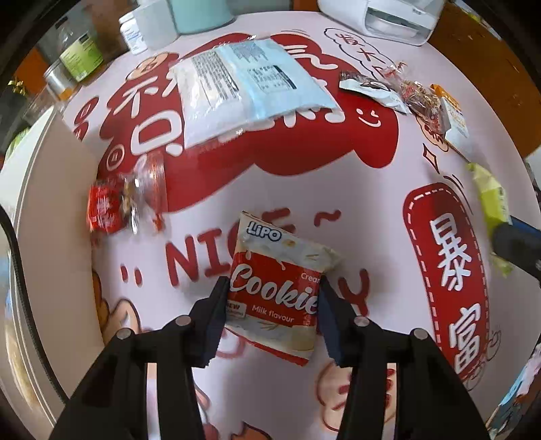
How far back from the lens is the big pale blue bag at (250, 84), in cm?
14.1
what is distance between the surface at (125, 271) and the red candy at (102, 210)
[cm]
4.9
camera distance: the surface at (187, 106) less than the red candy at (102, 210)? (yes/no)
No.
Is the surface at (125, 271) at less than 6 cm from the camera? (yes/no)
No.
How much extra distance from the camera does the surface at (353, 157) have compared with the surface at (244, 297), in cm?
4.3
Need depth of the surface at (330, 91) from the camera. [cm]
17.2
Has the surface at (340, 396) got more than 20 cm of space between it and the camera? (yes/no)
No.
